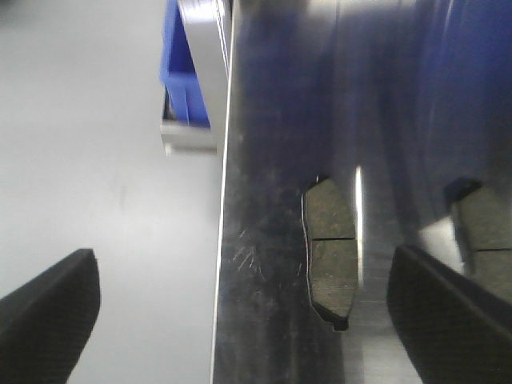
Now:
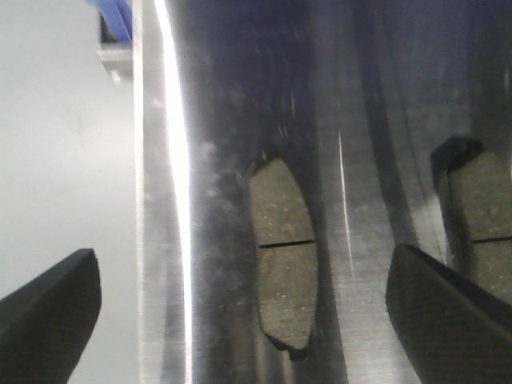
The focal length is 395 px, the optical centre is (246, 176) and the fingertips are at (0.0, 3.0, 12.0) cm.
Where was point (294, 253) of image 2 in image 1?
[340, 245]
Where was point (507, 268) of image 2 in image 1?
[505, 270]
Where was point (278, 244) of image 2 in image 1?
[328, 238]
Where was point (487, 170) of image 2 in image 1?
[486, 199]
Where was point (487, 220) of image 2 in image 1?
[487, 234]
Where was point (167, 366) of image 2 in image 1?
[236, 327]
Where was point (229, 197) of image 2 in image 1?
[289, 205]
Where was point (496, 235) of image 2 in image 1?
[494, 246]
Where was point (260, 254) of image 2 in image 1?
[314, 244]
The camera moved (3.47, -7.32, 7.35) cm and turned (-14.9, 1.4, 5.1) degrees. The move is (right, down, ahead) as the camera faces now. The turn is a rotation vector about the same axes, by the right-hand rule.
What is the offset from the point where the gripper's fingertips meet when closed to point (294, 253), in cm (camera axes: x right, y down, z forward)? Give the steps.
In image 1: (340, 245)
Lens distortion: small
With the camera's turn undone = (340, 245) rotated by (14.9, -1.4, -5.1) degrees = (330, 133)
Shift in y = 133 - 253 = -120 px
Pixels from centre = 133 - 176 = -43 px
Depth = (focal length * move down - pixels from centre * move ahead) / shift = (395 * (-7.32) - (-43) * 7.35) / (-120) = (-2891.4 - (-316.05)) / (-120) = -2575.35 / (-120) = 21.5 cm
Right of the camera = (x - centre x) * depth / focal length = (294 - 246) * 21.5 / 395 = 2.6 cm
Down from the camera = (y - centre y) * depth / focal length = (253 - 176) * 21.5 / 395 = 4.2 cm
From the fingertips = (right, down, depth) - fingertips = (2.6, 4.2, 21.5) - (0.0, 3.0, 12.0) = (2.6, 1.2, 9.5) cm
If I closed now, would that point be between the fingertips? no
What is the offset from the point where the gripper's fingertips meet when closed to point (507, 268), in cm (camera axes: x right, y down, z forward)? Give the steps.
In image 1: (505, 270)
Lens distortion: small
With the camera's turn undone = (505, 270) rotated by (14.9, -1.4, -5.1) degrees = (489, 143)
Shift in y = 143 - 268 = -125 px
Pixels from centre = 143 - 176 = -33 px
Depth = (focal length * move down - pixels from centre * move ahead) / shift = (395 * (-7.32) - (-33) * 7.35) / (-125) = (-2891.4 - (-242.55)) / (-125) = -2648.85 / (-125) = 21.2 cm
Right of the camera = (x - centre x) * depth / focal length = (507 - 246) * 21.2 / 395 = 14.0 cm
Down from the camera = (y - centre y) * depth / focal length = (268 - 176) * 21.2 / 395 = 4.9 cm
From the fingertips = (right, down, depth) - fingertips = (14.0, 4.9, 21.2) - (0.0, 3.0, 12.0) = (14.0, 1.9, 9.2) cm
If I closed now, would that point be between the fingertips? no
